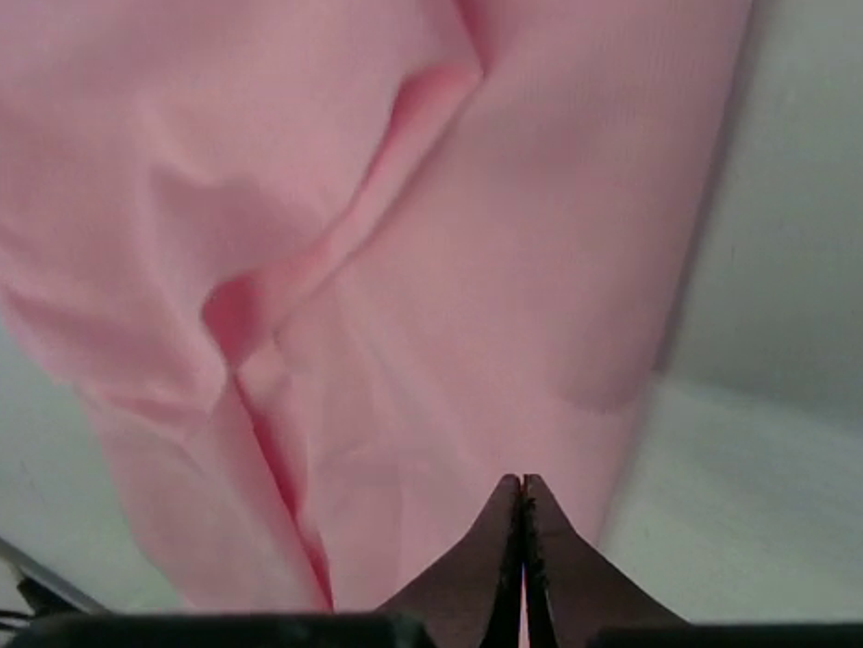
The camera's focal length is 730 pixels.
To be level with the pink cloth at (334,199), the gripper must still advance 0.055 m.
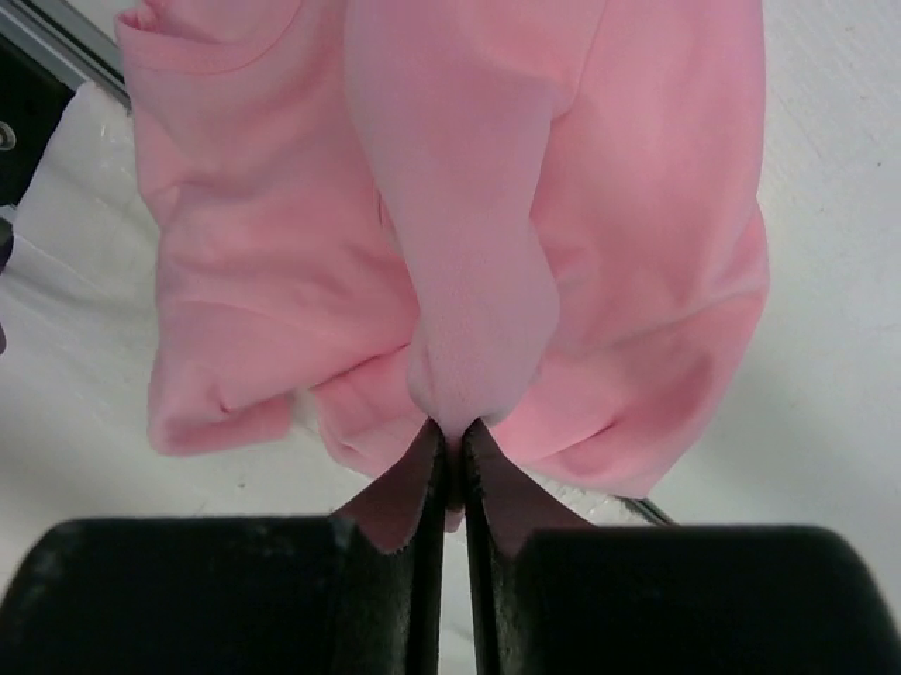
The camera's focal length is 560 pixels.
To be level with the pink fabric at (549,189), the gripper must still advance 0.117 m.
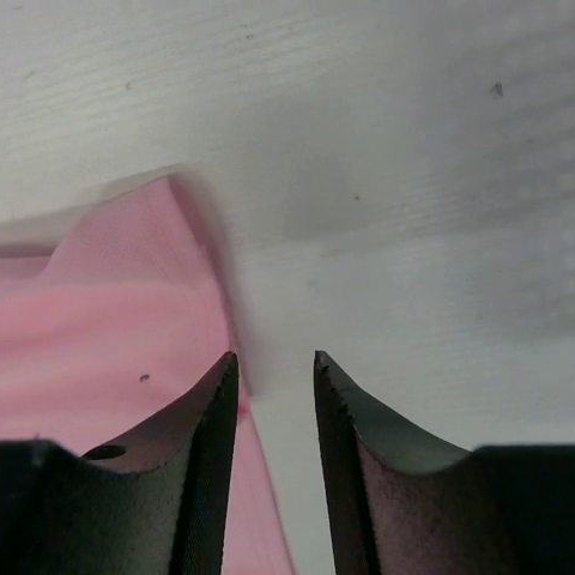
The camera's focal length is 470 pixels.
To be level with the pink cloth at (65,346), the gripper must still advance 0.036 m.
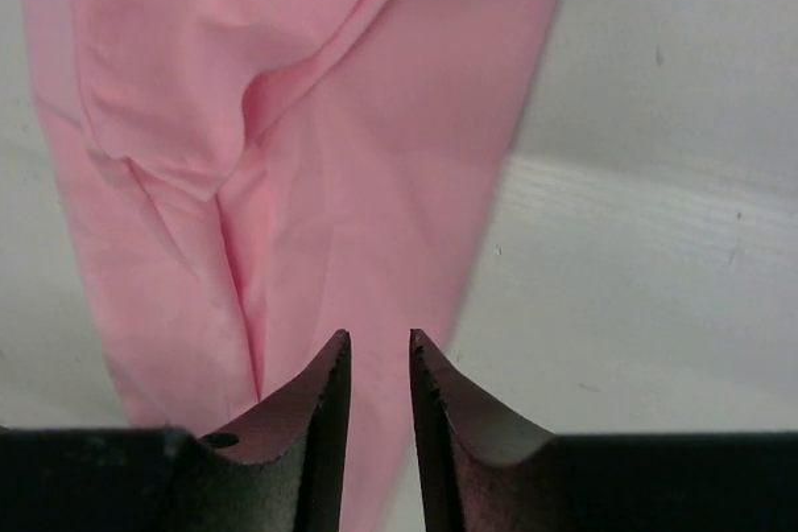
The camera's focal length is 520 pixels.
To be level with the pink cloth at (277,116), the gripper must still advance 0.107 m.
